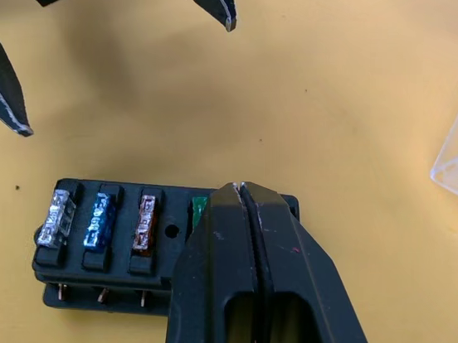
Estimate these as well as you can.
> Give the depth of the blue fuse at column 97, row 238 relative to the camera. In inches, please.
4.4 in.
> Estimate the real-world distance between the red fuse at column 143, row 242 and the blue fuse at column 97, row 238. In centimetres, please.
1.5 cm.
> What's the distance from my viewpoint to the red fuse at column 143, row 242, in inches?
4.4 in.
